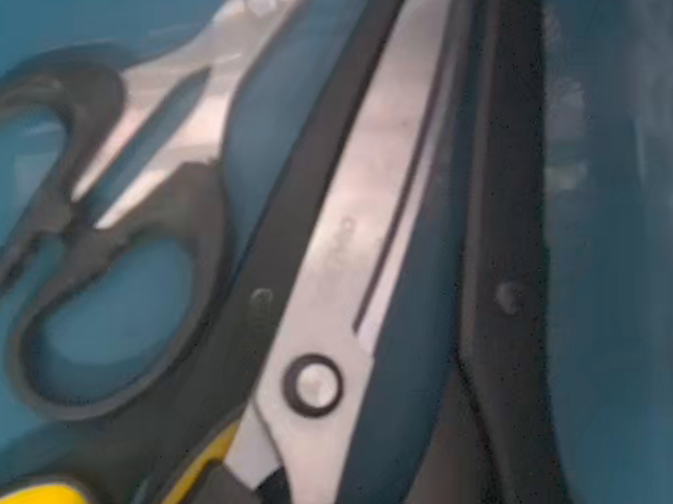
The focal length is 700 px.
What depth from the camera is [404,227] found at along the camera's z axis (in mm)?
126

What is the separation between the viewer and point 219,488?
0.116m

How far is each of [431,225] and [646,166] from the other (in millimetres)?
35

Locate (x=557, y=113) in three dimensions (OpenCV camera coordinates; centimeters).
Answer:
(3.5, -2.1, 13.3)

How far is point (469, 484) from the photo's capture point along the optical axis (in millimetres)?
121

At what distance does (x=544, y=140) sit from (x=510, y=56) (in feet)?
0.046

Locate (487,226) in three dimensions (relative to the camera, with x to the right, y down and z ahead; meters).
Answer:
(0.023, -0.003, 0.124)

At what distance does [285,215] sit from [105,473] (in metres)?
0.056

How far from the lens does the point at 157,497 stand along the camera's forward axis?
0.121 metres

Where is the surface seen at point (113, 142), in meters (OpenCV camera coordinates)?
(-0.041, -0.018, 0.127)

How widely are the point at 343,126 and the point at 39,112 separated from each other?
0.187 feet

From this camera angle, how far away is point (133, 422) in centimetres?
12.6

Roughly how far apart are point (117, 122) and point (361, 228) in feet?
0.156

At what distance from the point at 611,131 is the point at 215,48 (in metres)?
0.069

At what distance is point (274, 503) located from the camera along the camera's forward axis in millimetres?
121

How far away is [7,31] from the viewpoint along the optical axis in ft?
0.431

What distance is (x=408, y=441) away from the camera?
0.129 meters

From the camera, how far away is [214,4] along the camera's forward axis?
132 mm
